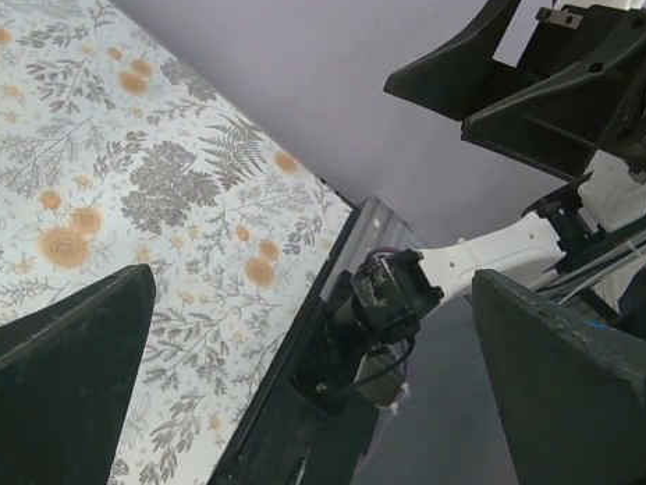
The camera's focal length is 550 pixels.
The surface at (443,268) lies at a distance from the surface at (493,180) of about 267mm.
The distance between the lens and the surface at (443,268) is 592mm.
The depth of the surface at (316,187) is 815mm.
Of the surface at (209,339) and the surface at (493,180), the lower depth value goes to the surface at (209,339).
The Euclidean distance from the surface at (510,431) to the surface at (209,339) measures 467mm.
